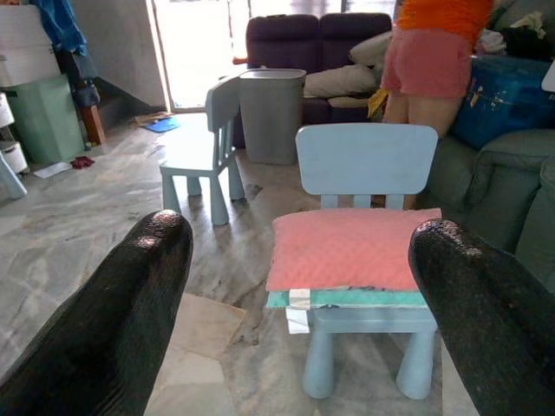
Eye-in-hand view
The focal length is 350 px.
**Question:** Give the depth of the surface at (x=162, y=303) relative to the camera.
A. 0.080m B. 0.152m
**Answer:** A

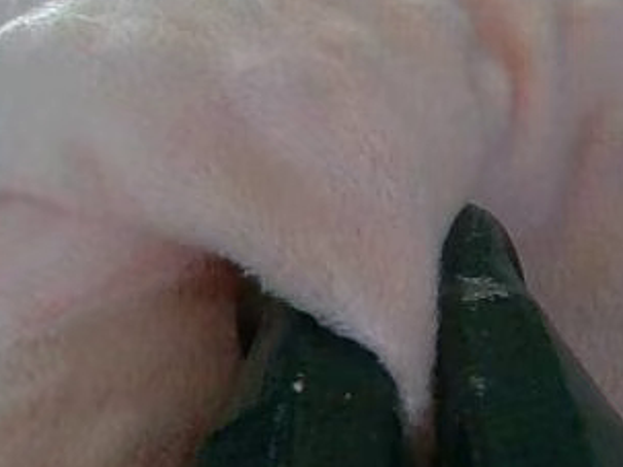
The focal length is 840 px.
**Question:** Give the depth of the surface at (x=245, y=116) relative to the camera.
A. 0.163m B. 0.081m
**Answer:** B

